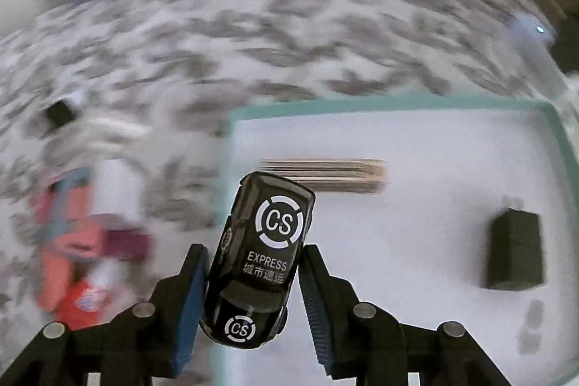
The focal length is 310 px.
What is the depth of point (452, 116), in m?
0.202
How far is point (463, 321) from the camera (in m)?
0.148
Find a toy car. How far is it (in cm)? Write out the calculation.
Location: (260, 262)
Edges: (216, 251), (296, 271)
Apparent span = sqrt((296 - 216)**2 + (271 - 251)**2) = 82 px
Real span ~ 2.9 cm
Depth = focal length * real span / apparent span = 310 * 2.9 / 82 = 11.0 cm
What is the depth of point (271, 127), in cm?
22.7
